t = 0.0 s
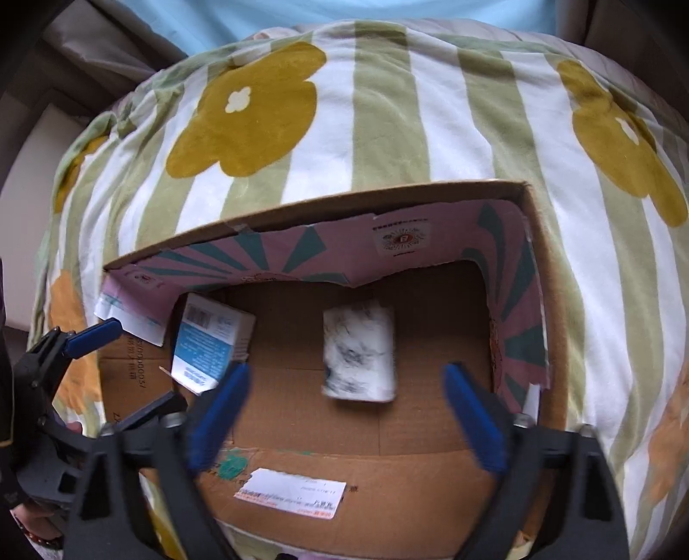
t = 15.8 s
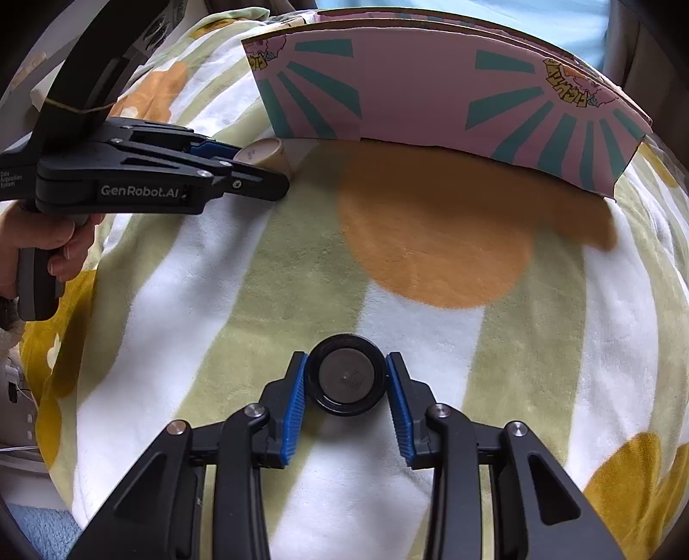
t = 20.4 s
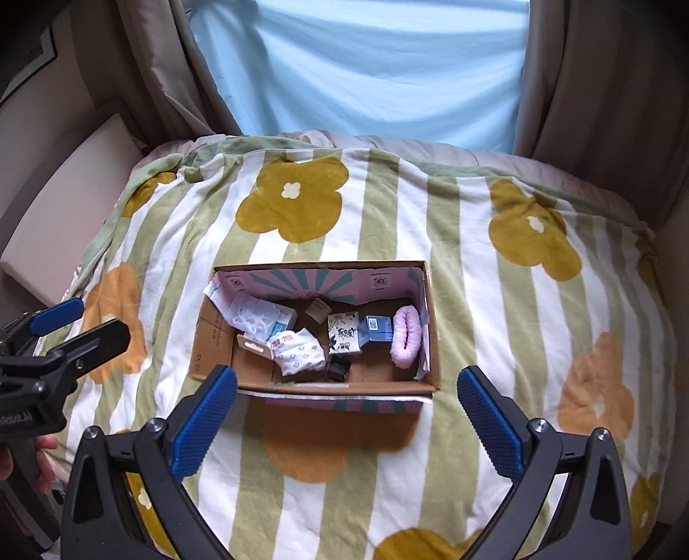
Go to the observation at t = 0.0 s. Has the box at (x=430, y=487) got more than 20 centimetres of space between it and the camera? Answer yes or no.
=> no
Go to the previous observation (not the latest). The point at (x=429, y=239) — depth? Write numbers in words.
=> fourteen centimetres
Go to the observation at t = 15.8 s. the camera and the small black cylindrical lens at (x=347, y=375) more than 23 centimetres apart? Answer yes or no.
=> no
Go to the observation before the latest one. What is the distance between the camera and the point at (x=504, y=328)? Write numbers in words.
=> twelve centimetres
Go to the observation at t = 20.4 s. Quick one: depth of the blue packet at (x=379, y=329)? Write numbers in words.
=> thirty-six centimetres
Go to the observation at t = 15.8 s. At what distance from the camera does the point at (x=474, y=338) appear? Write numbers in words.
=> twelve centimetres
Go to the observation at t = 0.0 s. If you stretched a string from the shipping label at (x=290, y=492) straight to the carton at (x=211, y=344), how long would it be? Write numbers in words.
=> thirteen centimetres
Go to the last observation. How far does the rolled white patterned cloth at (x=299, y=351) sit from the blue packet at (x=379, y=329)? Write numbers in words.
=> eleven centimetres
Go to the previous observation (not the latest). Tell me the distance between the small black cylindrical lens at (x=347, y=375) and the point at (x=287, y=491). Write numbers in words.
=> seven centimetres
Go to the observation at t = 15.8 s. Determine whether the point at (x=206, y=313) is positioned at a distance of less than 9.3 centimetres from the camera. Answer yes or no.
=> no
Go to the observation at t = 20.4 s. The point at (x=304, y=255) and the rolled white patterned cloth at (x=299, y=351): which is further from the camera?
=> the point at (x=304, y=255)
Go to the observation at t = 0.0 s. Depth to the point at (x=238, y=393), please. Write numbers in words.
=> nine centimetres
